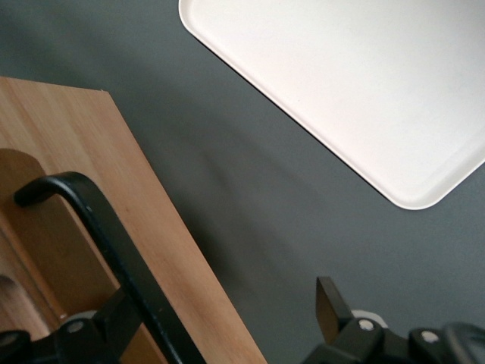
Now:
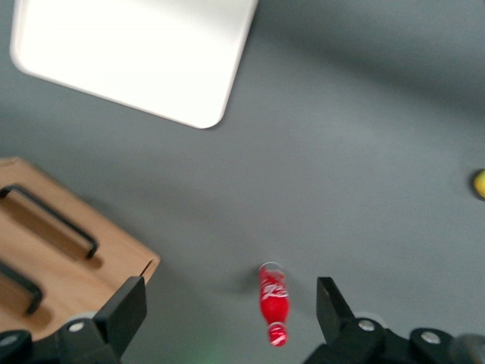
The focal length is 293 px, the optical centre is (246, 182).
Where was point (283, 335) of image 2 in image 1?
out of view
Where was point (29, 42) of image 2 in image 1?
out of view
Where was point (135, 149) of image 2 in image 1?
[280, 188]
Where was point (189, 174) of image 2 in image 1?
[339, 252]
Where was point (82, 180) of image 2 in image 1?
[192, 195]
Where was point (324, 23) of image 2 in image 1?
out of view
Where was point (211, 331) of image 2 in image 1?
out of view
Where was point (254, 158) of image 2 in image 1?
[449, 275]
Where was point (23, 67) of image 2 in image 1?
[183, 21]
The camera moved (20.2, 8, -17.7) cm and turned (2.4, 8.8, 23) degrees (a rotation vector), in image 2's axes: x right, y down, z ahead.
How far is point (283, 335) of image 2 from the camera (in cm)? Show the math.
Match in image 1: out of view, so can't triangulate
Depth ≈ 43.6 cm
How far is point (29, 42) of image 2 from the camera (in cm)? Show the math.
Match in image 1: out of view, so can't triangulate
Depth ≈ 51.1 cm
